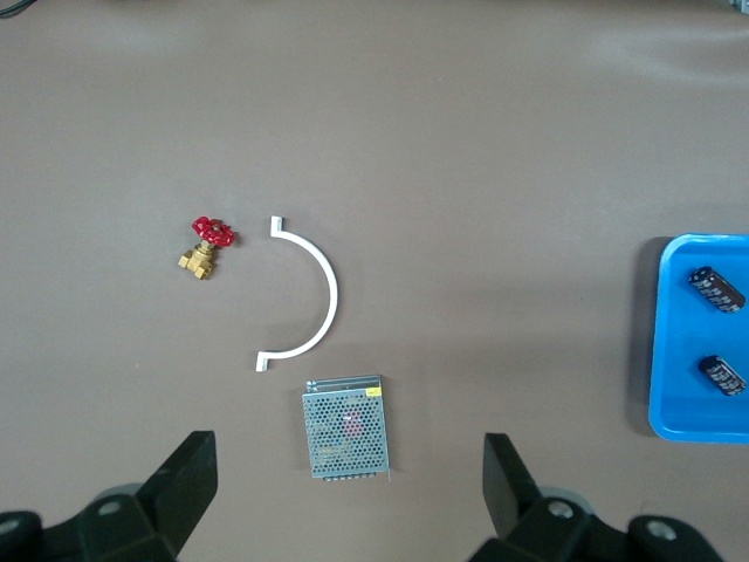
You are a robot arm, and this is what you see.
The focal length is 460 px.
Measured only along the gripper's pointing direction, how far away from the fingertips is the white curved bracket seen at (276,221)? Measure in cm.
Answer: 41 centimetres
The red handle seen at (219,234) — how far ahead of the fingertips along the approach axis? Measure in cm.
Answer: 39 centimetres
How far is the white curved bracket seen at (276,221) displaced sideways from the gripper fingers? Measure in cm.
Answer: left by 12 centimetres
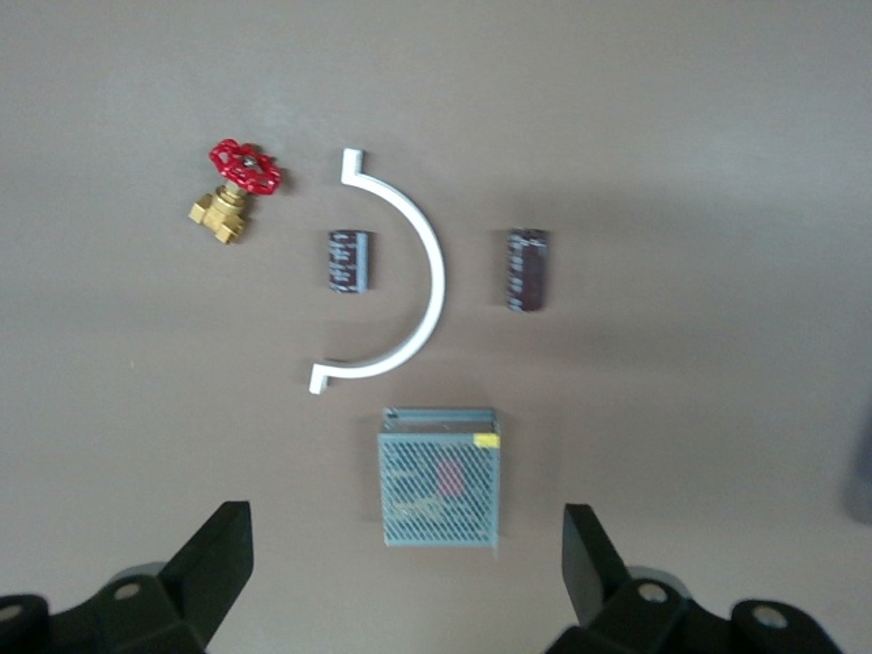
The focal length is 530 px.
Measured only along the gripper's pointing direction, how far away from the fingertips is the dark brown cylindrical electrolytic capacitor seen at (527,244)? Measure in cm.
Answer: 25 centimetres
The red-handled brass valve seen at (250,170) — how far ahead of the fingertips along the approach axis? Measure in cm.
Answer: 23 centimetres
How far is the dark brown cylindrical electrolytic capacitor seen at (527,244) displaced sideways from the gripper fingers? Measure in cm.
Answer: right by 8 centimetres
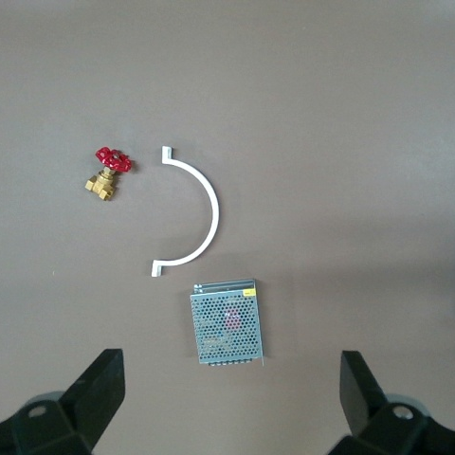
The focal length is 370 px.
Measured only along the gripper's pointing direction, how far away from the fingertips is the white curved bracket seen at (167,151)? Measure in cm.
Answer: 39 centimetres
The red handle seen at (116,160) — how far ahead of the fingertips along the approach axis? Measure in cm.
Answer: 38 centimetres
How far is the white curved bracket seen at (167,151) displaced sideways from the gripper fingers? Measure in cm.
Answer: left by 12 centimetres
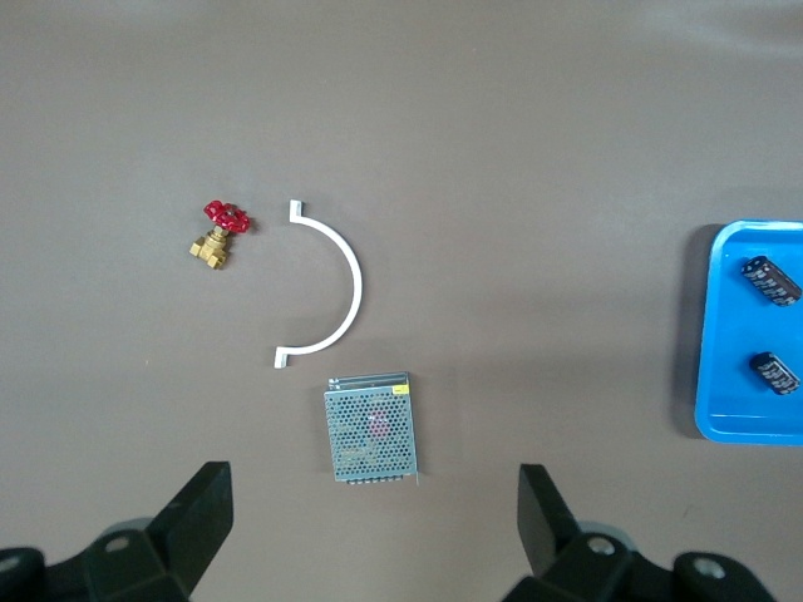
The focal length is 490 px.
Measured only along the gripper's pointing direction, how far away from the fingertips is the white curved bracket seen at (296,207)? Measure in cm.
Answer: 41 centimetres
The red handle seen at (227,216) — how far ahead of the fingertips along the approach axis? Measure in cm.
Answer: 39 centimetres
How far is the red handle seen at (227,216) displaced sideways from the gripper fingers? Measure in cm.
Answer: left by 19 centimetres
